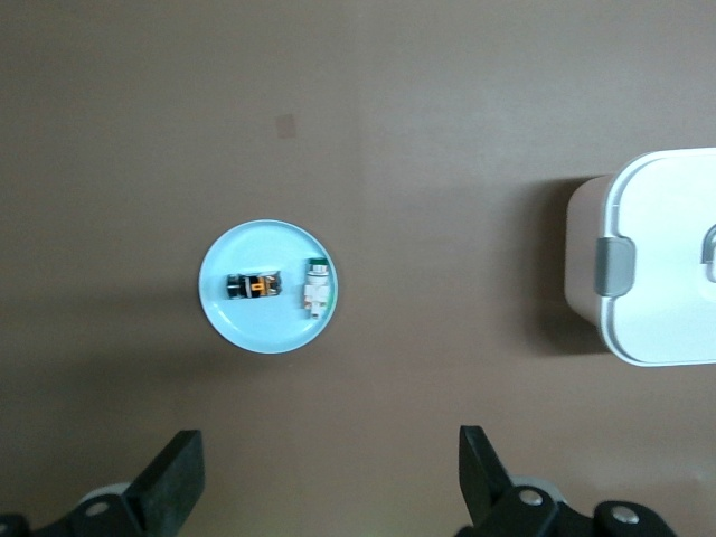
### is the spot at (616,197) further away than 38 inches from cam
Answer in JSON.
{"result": false}

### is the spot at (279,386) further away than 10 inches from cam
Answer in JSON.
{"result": true}

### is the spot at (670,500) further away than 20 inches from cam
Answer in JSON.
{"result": true}

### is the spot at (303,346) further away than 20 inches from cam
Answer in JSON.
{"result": true}

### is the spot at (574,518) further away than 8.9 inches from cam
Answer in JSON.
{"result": false}

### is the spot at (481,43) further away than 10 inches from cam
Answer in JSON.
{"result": true}

